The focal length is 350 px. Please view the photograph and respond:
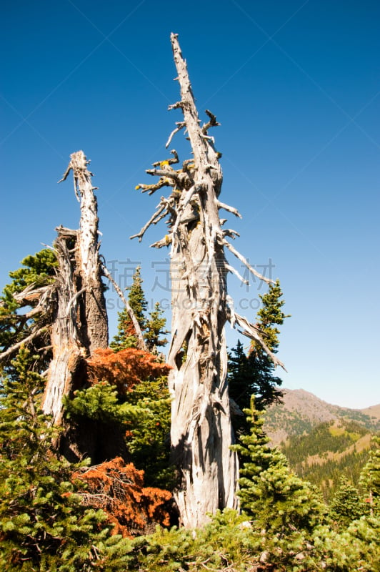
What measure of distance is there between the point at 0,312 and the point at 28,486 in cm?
533

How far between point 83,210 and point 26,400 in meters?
7.31

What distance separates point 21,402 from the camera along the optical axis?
6398 mm

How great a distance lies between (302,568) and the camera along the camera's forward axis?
594 centimetres

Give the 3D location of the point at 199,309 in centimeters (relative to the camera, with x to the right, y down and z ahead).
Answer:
(34, 82, 1248)

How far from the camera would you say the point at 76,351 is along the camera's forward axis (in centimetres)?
890

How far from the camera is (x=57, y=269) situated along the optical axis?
1072 cm

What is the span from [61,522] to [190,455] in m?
6.66

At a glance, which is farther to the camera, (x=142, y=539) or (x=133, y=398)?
(x=133, y=398)

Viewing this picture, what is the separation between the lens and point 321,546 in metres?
5.91

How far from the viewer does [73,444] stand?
8.46 m

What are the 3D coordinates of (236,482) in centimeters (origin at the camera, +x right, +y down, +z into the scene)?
(154, 647, 1162)

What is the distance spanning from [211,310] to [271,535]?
7201 millimetres

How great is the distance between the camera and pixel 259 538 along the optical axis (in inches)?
253

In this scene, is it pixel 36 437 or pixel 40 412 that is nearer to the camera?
pixel 36 437

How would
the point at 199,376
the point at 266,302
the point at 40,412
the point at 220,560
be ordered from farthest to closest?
the point at 266,302 > the point at 199,376 > the point at 40,412 > the point at 220,560

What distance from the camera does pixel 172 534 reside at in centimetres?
627

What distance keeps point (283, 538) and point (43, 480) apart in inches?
177

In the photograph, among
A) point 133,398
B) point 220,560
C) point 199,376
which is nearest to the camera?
point 220,560

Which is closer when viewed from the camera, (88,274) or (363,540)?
(363,540)

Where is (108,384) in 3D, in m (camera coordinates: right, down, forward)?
(-1.87, 2.25, 8.08)

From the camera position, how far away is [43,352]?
9.57m

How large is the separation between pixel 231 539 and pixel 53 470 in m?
3.34
